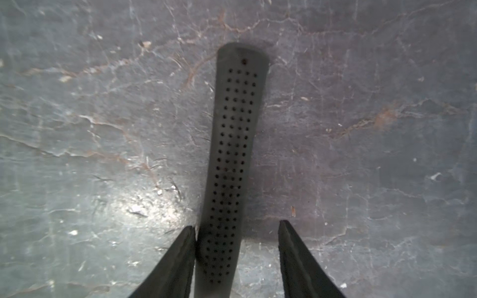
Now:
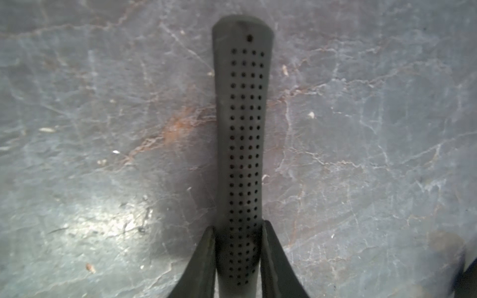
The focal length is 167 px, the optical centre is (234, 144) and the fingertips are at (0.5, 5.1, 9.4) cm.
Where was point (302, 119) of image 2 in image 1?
out of view
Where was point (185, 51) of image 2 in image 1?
[408, 59]
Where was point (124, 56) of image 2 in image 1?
[367, 57]
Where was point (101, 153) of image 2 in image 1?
[331, 123]
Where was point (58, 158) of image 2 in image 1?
[304, 120]
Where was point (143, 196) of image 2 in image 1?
[345, 164]
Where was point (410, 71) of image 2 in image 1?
out of view
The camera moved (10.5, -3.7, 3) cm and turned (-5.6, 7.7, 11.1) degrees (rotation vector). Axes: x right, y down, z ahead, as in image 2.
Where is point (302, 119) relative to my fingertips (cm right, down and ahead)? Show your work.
Same point in image 1: out of view, so can't triangulate
Depth ≈ 10.0 cm
Right of the camera = (x - centre x) * depth / focal length = (302 - 234) * 10.0 / 167 = 4.1 cm
Down from the camera = (y - centre y) * depth / focal length = (119 - 144) * 10.0 / 167 = -1.5 cm
From the fingertips = (right, down, depth) - fingertips = (4.1, -1.5, 10.0) - (0.5, 5.1, 9.4) = (3.6, -6.6, 0.6) cm
Between the fingers? no
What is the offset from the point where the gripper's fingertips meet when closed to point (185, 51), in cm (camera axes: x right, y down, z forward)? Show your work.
Same point in image 1: (408, 59)
Lens distortion: small
Without the rotation = (408, 59) rotated by (5.6, -7.7, -11.1) degrees = (356, 20)
Disparity in x = 356 - 185 = 171 px
Pixels from centre = 356 - 234 = 122 px
Depth = (focal length * move right - pixels from centre * move ahead) / disparity = (167 * 10.5 - 122 * 3) / 171 = (1753.5 - 366) / 171 = 1387.5 / 171 = 8.1 cm
Right of the camera ≈ -2.4 cm
Down from the camera ≈ -4.2 cm
From the fingertips = (right, down, depth) - fingertips = (-2.4, -4.2, 8.1) - (0.5, 5.1, 9.4) = (-2.9, -9.3, -1.3) cm
Between the fingers? no
